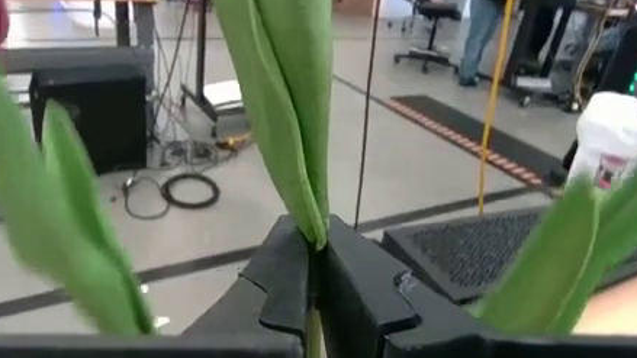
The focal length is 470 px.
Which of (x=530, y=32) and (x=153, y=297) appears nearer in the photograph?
(x=153, y=297)

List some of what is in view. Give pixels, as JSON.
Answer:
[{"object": "leaves", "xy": [277, 29]}]

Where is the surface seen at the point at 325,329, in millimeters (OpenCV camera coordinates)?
(1, 29, 92)

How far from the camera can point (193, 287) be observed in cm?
164.9

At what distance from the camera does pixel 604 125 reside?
214.7 centimetres

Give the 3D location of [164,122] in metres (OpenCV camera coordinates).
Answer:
(-0.927, -0.340, 2.731)

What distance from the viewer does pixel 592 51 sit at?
12.797 feet

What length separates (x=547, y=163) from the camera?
10.063 feet

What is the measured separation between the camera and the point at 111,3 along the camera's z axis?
214.7cm

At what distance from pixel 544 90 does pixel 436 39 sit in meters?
1.48

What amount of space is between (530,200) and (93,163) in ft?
7.38

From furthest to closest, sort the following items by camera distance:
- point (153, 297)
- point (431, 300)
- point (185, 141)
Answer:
point (185, 141)
point (153, 297)
point (431, 300)

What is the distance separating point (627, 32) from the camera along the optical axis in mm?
2521

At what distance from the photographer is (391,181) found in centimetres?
258.8

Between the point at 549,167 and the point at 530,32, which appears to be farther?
the point at 530,32

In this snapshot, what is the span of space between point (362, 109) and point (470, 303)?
2.66 metres

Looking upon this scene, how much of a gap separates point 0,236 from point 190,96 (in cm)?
150.7

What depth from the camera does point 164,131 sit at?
2.68m
